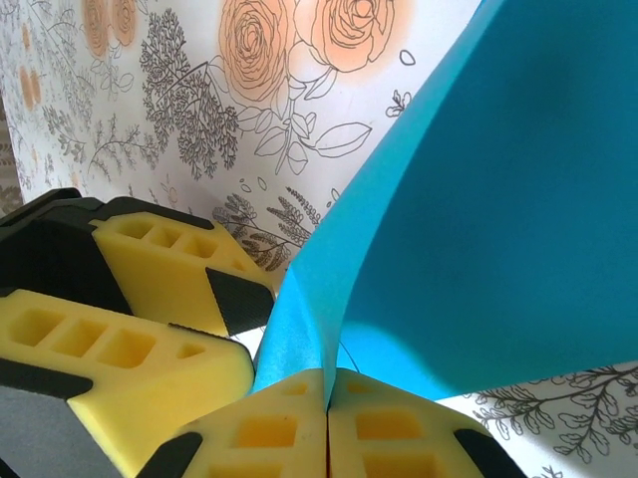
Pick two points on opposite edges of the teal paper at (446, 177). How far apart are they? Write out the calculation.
True size ~ 7.9 cm
Edges: (446, 57), (446, 396)
Apparent size = 396 - 57 = 339 px
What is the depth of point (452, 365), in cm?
9.3
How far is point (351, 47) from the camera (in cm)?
9.8
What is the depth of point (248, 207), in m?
0.144
